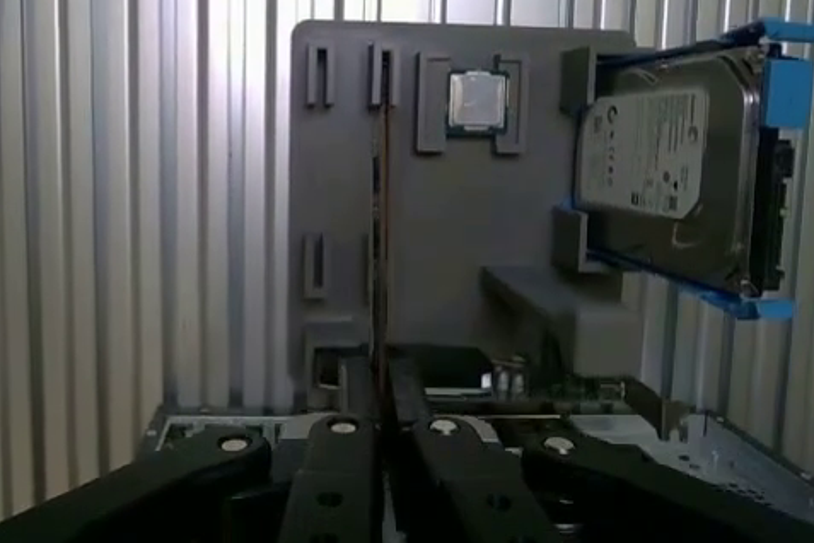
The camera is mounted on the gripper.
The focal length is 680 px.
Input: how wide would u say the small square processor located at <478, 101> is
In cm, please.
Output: 3.4 centimeters
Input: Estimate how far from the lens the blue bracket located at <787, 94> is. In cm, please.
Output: 25.3 centimeters
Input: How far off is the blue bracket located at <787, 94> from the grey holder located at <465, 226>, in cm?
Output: 18.5 centimeters
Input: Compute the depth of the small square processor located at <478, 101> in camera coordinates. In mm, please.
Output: 386 millimeters
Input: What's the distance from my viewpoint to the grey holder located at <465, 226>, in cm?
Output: 40.3 centimeters
